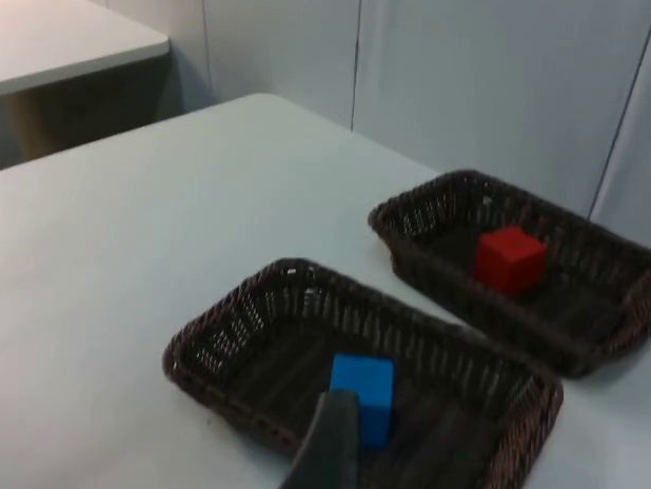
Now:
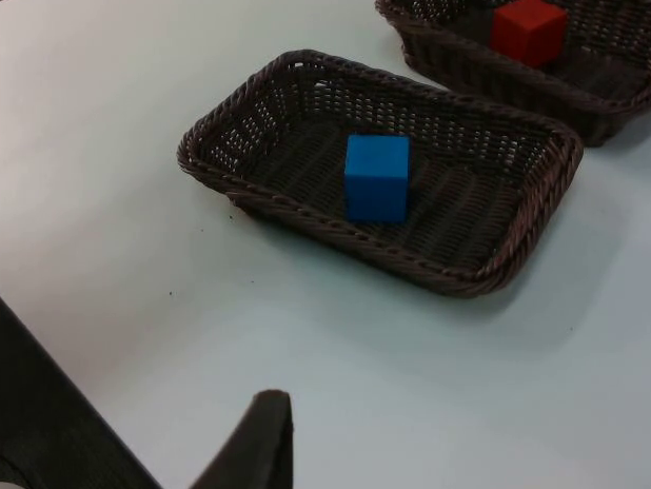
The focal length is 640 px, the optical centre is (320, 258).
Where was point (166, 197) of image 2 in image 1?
[145, 394]
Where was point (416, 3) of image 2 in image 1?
[406, 218]
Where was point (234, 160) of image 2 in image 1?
[218, 363]
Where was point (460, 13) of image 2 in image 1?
[447, 229]
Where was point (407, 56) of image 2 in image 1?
[395, 266]
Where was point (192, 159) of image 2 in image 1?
[177, 365]
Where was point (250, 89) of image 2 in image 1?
[242, 293]
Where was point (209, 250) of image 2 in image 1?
[181, 460]
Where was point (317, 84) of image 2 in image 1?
[307, 291]
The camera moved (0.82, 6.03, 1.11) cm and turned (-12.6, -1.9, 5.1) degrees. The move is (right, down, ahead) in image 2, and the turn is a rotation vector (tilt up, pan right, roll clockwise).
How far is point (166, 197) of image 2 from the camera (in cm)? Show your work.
In image 1: (145, 394)
Lens distortion: small
With the camera's turn undone = (145, 394) rotated by (12.6, 1.9, -5.1) degrees = (178, 264)
Disparity in y = 264 - 197 = 67 px
Pixels from centre = 264 - 258 = 6 px
Depth = (focal length × move down - pixels from centre × move ahead) / disparity = (640 × 6.03 - 6 × 1.11) / 67 = (3859.2 - 6.66) / 67 = 3852.54 / 67 = 57.5 cm
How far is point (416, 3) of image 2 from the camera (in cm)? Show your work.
In image 1: (406, 218)
Lens distortion: small
With the camera's turn undone = (406, 218) rotated by (12.6, 1.9, -5.1) degrees = (421, 63)
Disparity in y = 63 - 3 = 60 px
Pixels from centre = 63 - 258 = -195 px
Depth = (focal length × move down - pixels from centre × move ahead) / disparity = (640 × 6.03 - (-195) × 1.11) / 60 = (3859.2 - (-216.45)) / 60 = 4075.65 / 60 = 67.9 cm
